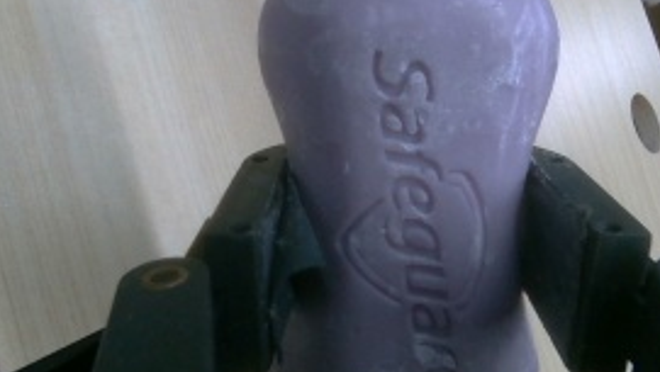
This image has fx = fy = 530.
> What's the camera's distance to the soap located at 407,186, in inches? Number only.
2.7
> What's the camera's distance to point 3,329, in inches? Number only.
5.6
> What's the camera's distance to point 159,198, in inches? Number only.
6.7
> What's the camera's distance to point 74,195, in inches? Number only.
6.2
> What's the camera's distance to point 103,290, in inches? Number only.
6.2
